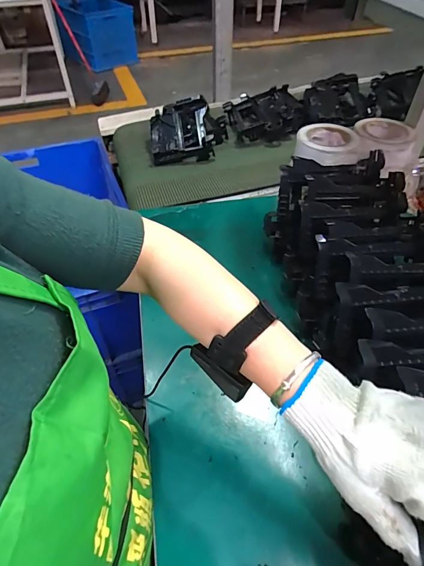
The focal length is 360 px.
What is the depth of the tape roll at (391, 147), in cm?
71.5
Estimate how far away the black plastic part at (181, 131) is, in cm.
96.9
